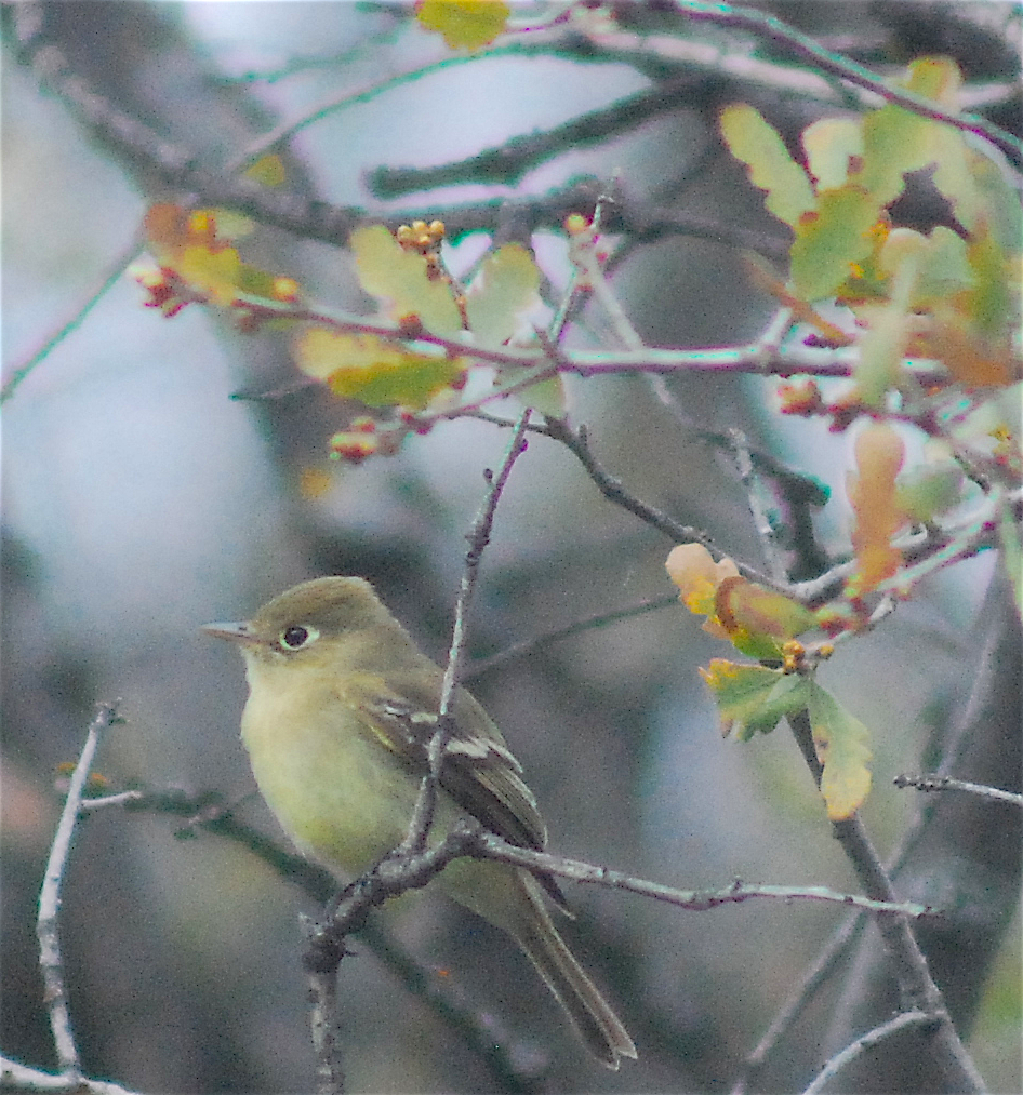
How long is the bare branch at column 53, row 900, in centimetres?
about 7.3 centimeters
What is the longest measurement of the small flycatcher bird at column 376, row 768, in centimetres?
about 14.2 centimeters
The small flycatcher bird at column 376, row 768 less wide than 9 centimeters?
yes
Estimate the camera's range to the small flycatcher bird at column 376, row 768. [centimetres]
about 45.8 centimeters
